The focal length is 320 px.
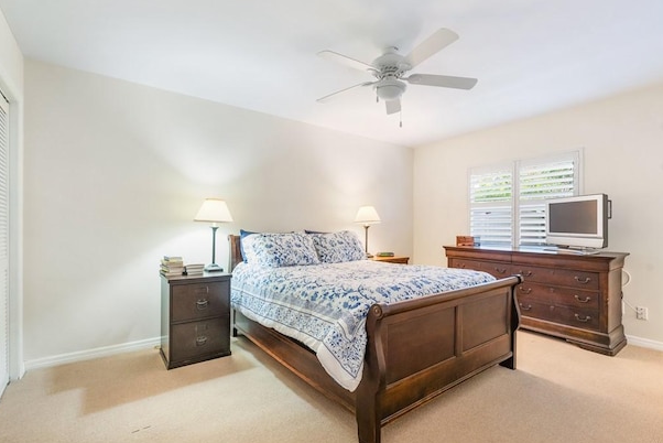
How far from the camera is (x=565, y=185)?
12.6 ft

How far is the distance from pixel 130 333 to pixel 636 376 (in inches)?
169

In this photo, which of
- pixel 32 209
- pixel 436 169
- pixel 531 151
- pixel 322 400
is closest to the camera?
pixel 322 400

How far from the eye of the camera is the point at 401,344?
192 cm

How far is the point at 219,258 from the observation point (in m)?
3.52

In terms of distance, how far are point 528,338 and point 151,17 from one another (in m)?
4.33

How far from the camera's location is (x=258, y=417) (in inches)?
78.0

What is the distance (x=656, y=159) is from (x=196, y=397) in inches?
180

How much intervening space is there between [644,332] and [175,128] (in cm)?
510

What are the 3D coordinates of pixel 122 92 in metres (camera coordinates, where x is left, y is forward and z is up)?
(1.95, 3.00, 1.21)

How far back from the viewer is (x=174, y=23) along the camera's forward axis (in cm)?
217

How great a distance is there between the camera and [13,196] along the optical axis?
2398mm

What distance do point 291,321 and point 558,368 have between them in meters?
2.27

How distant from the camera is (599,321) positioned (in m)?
3.07

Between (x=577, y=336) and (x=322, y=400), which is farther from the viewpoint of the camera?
(x=577, y=336)

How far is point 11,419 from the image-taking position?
1881mm

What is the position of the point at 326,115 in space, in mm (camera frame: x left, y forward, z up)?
(66, 3939, 1282)

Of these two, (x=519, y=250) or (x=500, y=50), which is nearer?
(x=500, y=50)

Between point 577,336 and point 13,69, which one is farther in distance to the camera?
point 577,336

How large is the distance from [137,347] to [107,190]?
4.91ft

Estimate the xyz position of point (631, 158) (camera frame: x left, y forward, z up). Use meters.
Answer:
(-3.04, 3.38, 0.64)

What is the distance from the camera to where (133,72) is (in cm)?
284

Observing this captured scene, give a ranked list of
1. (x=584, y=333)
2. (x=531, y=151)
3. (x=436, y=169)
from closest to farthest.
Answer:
(x=584, y=333)
(x=531, y=151)
(x=436, y=169)
